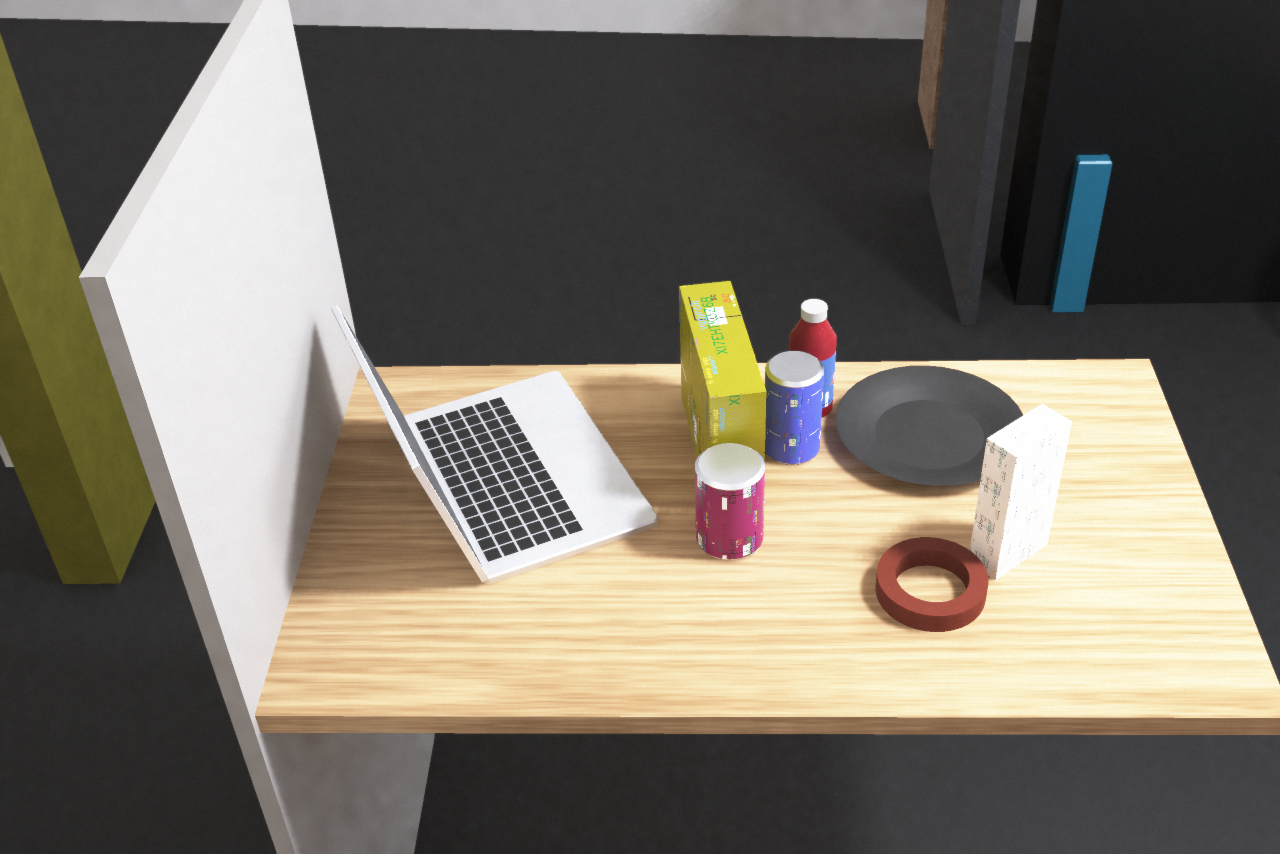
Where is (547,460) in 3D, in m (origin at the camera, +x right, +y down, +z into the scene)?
(-0.108, 0.039, 1.670)

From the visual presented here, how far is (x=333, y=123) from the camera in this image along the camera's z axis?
3.97 m

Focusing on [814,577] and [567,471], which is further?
[567,471]

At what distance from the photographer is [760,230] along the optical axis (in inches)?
136.41

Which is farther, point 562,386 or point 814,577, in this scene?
point 562,386

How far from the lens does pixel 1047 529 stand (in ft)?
5.02

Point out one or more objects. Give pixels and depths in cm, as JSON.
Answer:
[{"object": "plate", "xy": [923, 423], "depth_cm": 170.8}]

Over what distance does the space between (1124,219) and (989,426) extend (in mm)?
1536

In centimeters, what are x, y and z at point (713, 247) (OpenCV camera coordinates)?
(17.5, -42.8, 341.4)

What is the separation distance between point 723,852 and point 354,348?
1.02 m

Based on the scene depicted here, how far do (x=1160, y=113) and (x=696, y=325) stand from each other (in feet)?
5.54

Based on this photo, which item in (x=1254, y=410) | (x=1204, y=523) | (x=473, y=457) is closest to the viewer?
(x=1204, y=523)

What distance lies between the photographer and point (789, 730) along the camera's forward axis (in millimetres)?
1399

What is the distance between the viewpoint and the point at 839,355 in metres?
3.07

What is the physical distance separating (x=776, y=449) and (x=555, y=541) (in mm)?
283

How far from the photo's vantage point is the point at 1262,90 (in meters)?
2.84

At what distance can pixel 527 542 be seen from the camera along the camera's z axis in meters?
1.56

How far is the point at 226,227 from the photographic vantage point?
1.34m
